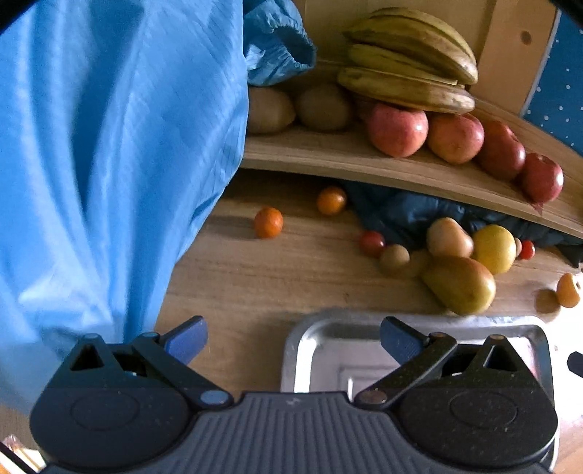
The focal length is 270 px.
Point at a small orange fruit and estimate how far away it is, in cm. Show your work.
Position in the image: (268, 222)
Edge pixels: (268, 207), (268, 237)
Apparent span = 237 - 207 = 30 px
Real span ≈ 3.6 cm
Distance = focal length × real span / apparent span = 270 × 3.6 / 30 = 32.4 cm
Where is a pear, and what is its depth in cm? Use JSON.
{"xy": [462, 283], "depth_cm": 21.6}
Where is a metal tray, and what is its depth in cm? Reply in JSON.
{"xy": [332, 351], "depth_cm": 24.1}
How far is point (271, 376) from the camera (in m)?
0.226
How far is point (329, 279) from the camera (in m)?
0.292
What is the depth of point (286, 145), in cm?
28.1
